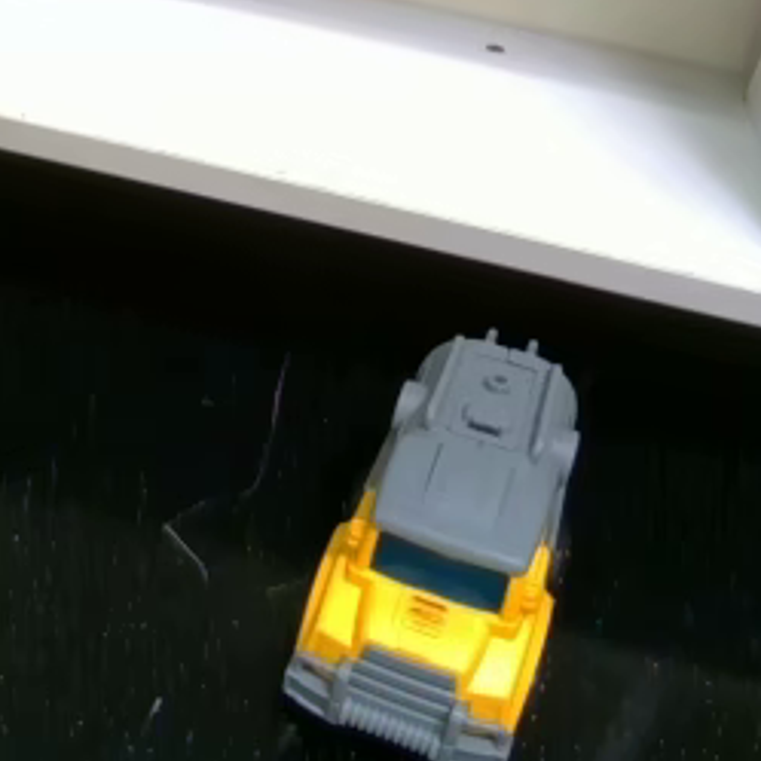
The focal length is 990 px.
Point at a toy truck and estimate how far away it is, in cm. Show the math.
Position in the image: (429, 609)
Edges: (387, 740), (517, 351)
Size in pixels = √((517 - 387)² + (740 - 351)²) = 410 px
Real size ≈ 10.4 cm
Depth = focal length × real size / size in pixels = 990 × 10.4 / 410 = 25.1 cm
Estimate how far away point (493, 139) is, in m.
0.348
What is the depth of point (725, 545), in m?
0.332
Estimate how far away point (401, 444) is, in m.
0.245
